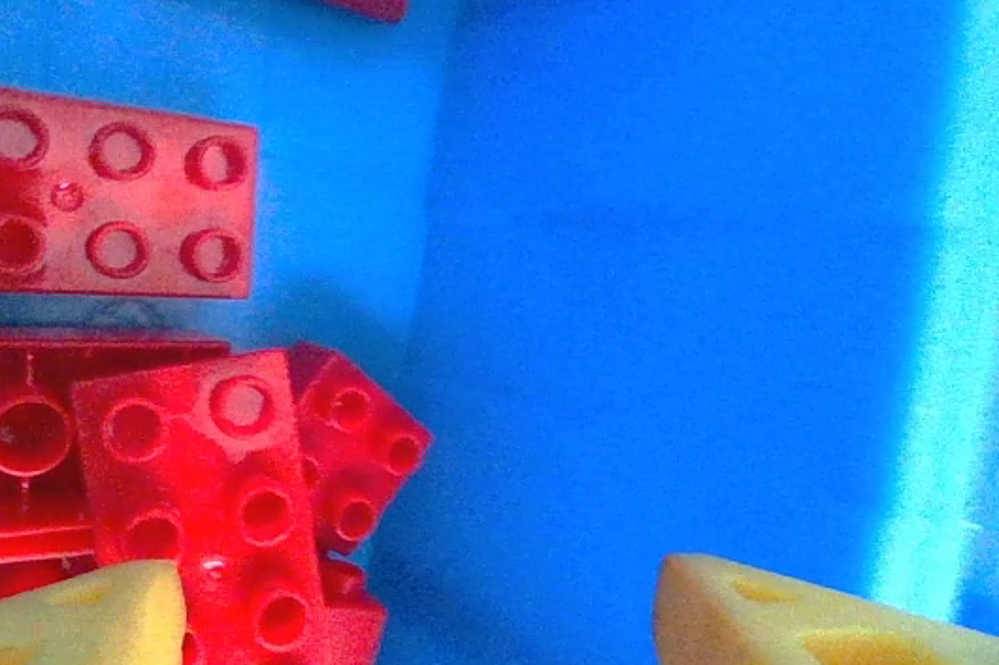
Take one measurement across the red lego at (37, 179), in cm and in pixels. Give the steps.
True size ≈ 3.1 cm
Edges: (33, 293), (40, 95)
Size in the image = √((40 − 33)² + (293 − 95)²) = 198 px
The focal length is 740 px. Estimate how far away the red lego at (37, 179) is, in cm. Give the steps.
Distance = focal length × true size / size in the image = 740 × 3.1 / 198 = 11.6 cm
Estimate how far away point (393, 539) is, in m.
0.170
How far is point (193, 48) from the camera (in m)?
0.143
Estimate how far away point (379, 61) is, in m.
0.164
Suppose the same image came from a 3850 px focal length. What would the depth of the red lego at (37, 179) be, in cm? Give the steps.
Distance = focal length × true size / size in the image = 3850 × 3.1 / 198 = 60.3 cm
